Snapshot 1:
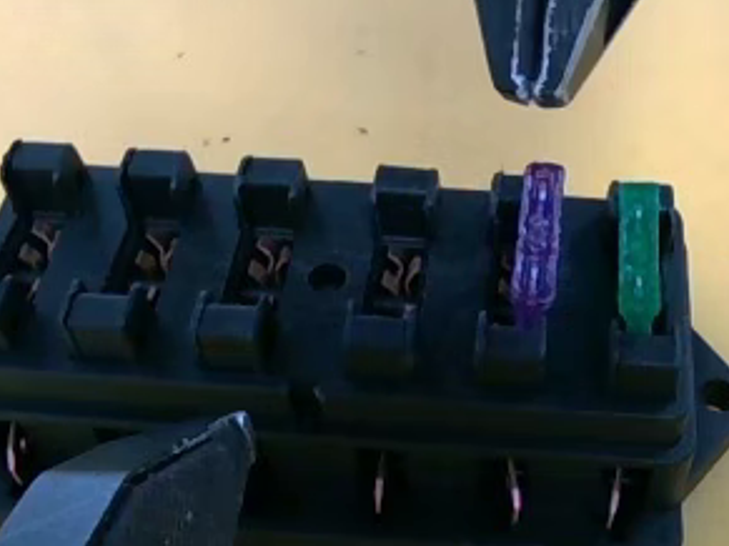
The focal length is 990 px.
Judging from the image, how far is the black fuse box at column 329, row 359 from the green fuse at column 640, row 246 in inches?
1.6
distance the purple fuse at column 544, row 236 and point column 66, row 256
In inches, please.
2.4
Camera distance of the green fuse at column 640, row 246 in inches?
4.7
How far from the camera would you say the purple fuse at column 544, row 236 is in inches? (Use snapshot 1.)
4.7
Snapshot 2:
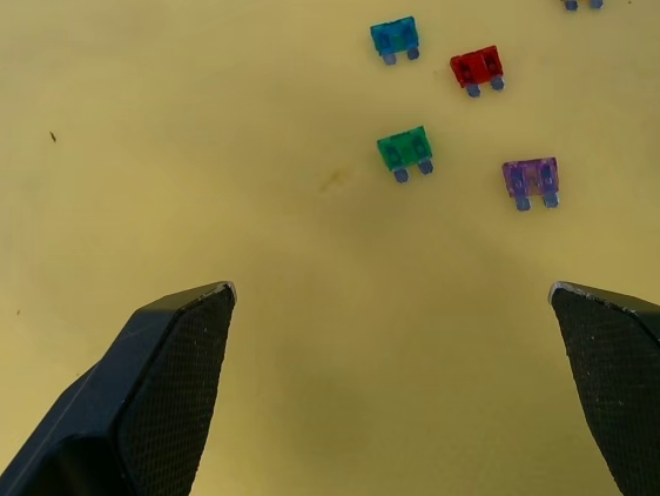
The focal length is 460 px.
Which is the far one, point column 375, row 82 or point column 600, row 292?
point column 375, row 82
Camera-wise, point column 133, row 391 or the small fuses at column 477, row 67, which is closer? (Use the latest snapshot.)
point column 133, row 391
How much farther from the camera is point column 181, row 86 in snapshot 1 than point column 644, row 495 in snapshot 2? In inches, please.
5.1
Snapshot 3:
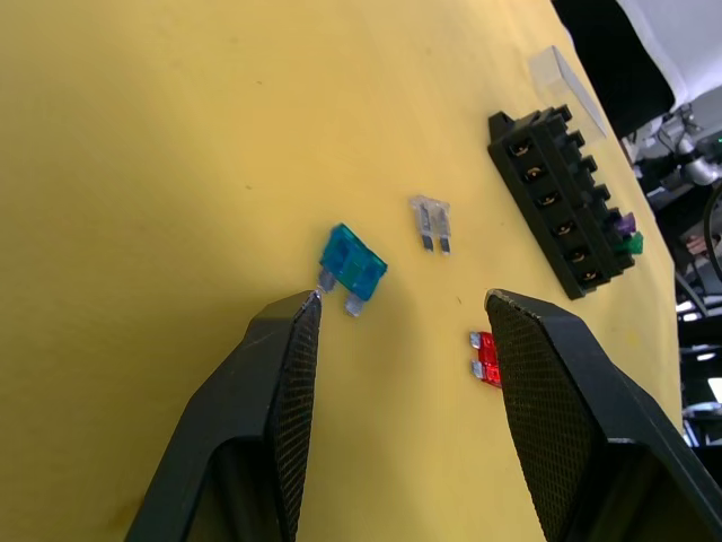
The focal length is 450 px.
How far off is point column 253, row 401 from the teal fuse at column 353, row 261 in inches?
2.3
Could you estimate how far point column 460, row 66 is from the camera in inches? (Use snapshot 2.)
7.5
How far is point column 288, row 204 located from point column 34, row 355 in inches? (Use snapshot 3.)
2.5
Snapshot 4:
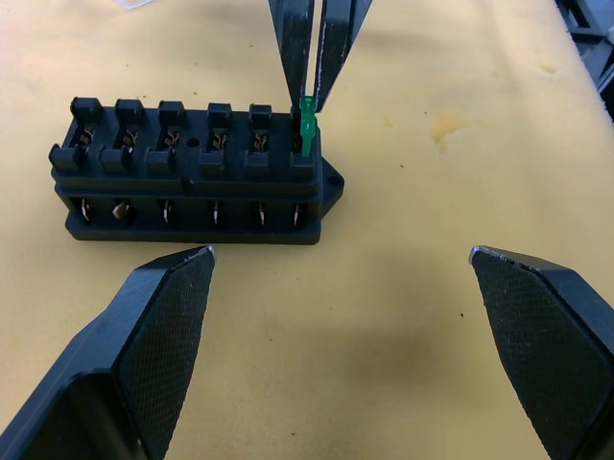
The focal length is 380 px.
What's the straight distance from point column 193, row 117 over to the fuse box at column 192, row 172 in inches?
1.0
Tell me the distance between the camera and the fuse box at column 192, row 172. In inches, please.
4.7
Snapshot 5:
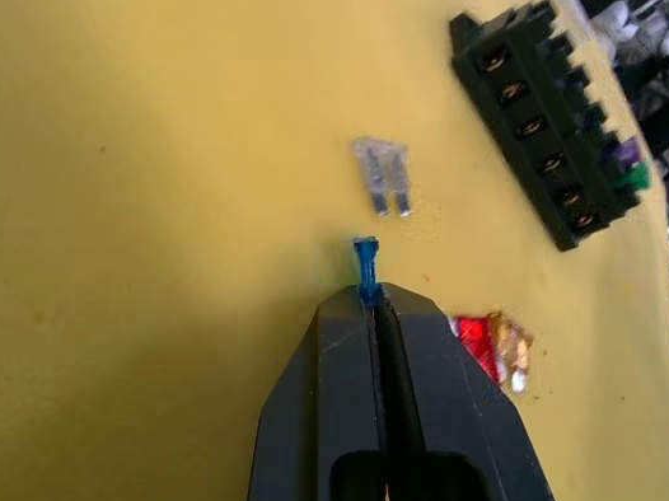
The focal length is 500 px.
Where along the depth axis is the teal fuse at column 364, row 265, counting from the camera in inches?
4.1
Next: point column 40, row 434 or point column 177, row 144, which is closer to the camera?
point column 40, row 434
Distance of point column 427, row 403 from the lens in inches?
2.5
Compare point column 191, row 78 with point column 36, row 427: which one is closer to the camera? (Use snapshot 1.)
point column 36, row 427
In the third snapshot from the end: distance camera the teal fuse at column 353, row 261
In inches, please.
4.5
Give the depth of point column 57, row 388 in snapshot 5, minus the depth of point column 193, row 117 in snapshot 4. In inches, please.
-2.8
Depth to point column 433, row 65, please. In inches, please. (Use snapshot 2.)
7.6
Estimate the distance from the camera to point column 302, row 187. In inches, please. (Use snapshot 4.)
4.7
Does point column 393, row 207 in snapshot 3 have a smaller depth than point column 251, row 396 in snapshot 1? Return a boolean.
false
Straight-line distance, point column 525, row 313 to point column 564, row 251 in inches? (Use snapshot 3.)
6.5
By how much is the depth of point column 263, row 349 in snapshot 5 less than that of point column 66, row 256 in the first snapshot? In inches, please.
1.9
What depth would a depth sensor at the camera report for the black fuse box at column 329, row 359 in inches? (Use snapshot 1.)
4.6
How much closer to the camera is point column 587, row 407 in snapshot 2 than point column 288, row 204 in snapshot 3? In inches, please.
1.0
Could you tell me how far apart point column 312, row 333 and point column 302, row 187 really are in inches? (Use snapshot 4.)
1.8
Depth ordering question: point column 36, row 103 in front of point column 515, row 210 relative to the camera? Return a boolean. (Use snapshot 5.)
true
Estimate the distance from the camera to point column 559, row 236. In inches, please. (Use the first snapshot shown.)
5.0
